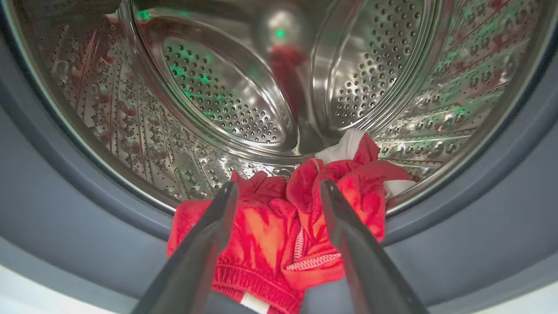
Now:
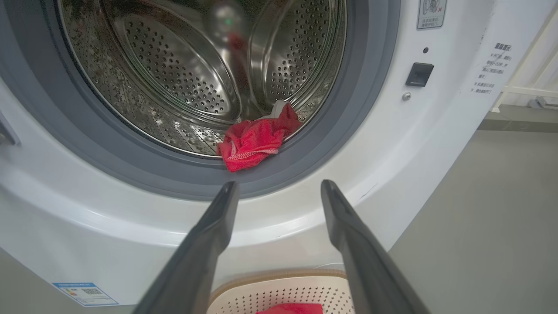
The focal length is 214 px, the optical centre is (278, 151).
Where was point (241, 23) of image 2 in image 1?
[301, 32]
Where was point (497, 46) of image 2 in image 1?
out of view
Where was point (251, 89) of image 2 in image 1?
[312, 112]
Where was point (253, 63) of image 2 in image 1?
[315, 81]
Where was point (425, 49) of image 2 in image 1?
out of view
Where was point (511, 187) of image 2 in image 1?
out of view
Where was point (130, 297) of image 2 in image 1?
out of view
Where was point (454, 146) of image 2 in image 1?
out of view
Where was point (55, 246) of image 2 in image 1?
out of view
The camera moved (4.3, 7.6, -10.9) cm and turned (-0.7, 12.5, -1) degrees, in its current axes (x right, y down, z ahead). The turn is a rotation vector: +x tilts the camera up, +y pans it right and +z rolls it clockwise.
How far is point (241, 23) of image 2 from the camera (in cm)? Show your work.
Same point in image 1: (301, 32)
Lens distortion: small
With the camera's turn undone = (301, 32) rotated by (0.7, -12.5, 1) degrees = (256, 29)
Disparity in x = 256 - 241 = 15 px
Pixels from centre = 256 - 278 = -22 px
Depth = (focal length * move right - pixels from centre * move ahead) / disparity = (214 * 4.3 - (-22) * (-10.9)) / 15 = (920.2 - 239.8) / 15 = 680.4 / 15 = 45.4 cm
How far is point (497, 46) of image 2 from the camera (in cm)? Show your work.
Same point in image 1: out of view, so can't triangulate
Estimated depth ~ 17.7 cm
